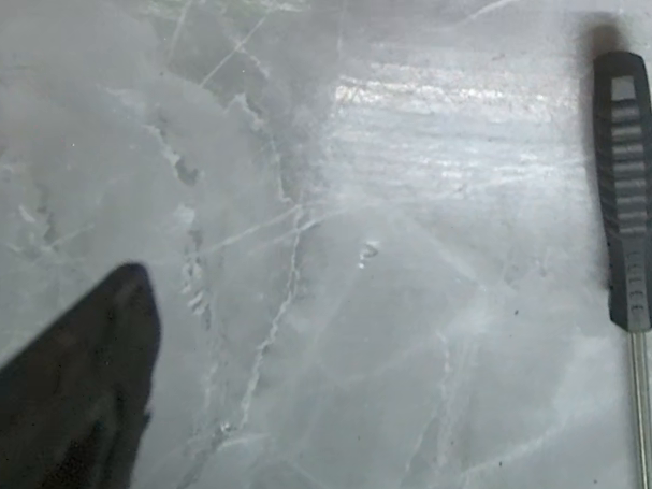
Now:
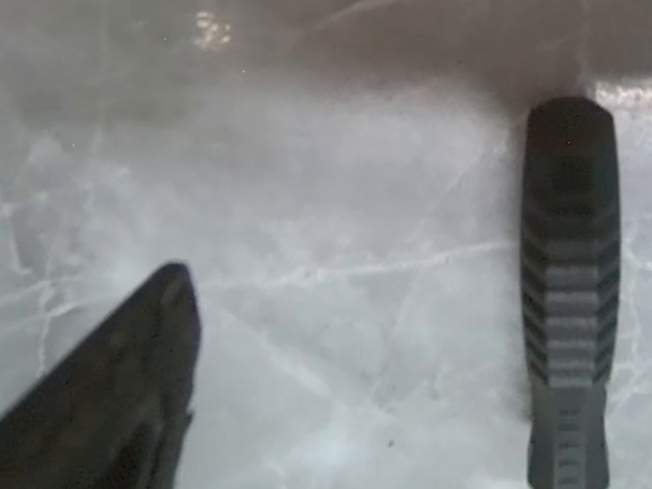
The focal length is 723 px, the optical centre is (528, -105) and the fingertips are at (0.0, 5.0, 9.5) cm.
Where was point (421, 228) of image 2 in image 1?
[530, 151]
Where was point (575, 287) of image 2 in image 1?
[630, 159]
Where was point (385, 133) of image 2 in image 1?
[505, 88]
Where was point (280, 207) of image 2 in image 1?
[443, 143]
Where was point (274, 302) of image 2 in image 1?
[439, 210]
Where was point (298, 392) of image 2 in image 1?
[455, 277]
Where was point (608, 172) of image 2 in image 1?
[644, 91]
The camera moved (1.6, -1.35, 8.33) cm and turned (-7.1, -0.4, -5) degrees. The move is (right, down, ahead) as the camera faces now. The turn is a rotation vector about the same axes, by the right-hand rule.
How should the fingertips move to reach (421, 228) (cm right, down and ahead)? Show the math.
Same point in image 1: (530, 151)
Lens distortion: small
Corrected for the turn = (530, 151) rotated by (7.1, 0.4, 5) degrees = (517, 53)
Shift in y = 53 - 228 = -175 px
Pixels from centre = 53 - (-105) = 158 px
Depth = (focal length * move down - pixels from centre * move ahead) / shift = (723 * (-1.35) - 158 * 8.33) / (-175) = (-976.05 - 1316.14) / (-175) = -2292.19 / (-175) = 13.1 cm
Right of the camera: about -1.9 cm
Down from the camera: about 5.6 cm
Offset = (right, down, depth) - fingertips = (-1.9, 5.6, 13.1) - (0.0, 5.0, 9.5) = (-1.9, 0.6, 3.6) cm
Between the fingers? no
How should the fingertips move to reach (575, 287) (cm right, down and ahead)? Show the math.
Same point in image 1: (630, 159)
Lens distortion: small
Corrected for the turn = (630, 159) rotated by (7.1, 0.4, 5) degrees = (613, 69)
Shift in y = 69 - 287 = -218 px
Pixels from centre = 69 - (-105) = 174 px
Depth = (focal length * move down - pixels from centre * move ahead) / shift = (723 * (-1.35) - 174 * 8.33) / (-218) = (-976.05 - 1449.42) / (-218) = -2425.47 / (-218) = 11.1 cm
Right of the camera: about 0.7 cm
Down from the camera: about 5.6 cm
Offset = (right, down, depth) - fingertips = (0.7, 5.6, 11.1) - (0.0, 5.0, 9.5) = (0.7, 0.6, 1.6) cm
Between the fingers? maybe
